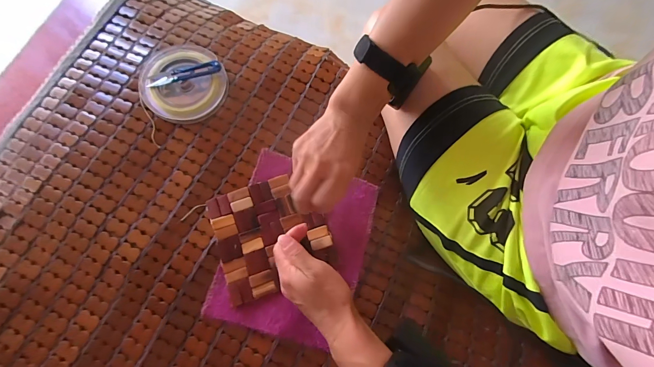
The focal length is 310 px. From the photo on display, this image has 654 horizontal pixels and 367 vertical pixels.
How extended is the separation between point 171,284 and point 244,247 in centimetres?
9.6

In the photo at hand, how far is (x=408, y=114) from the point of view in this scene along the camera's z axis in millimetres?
401

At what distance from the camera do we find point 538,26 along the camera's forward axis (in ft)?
1.394

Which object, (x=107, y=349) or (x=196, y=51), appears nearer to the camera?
(x=107, y=349)

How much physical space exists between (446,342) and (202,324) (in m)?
0.309

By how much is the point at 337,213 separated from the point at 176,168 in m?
0.227

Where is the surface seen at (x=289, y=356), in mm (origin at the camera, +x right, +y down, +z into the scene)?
(-45, 208, 377)

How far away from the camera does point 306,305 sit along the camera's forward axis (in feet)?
1.042

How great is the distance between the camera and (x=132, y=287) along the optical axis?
0.383 m

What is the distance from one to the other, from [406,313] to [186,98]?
1.411ft

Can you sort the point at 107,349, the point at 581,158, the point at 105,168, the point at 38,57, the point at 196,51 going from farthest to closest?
the point at 38,57 > the point at 196,51 > the point at 105,168 > the point at 107,349 > the point at 581,158

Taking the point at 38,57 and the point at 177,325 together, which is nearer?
the point at 177,325

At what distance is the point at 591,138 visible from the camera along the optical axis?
27.4cm

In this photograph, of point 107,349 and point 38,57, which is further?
point 38,57

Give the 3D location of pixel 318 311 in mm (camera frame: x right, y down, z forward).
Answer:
(-9, 127, 312)

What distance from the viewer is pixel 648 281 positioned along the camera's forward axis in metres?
0.197

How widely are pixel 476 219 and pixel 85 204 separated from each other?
48.3 cm

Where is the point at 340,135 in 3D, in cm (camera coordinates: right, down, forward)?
(1.5, -5.3, 34.2)

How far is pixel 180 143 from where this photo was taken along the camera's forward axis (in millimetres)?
434

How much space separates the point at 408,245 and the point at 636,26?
1.034m

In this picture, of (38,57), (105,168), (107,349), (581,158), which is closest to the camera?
(581,158)

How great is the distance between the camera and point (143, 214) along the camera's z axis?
1.335ft

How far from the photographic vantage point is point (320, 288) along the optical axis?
31.1 centimetres
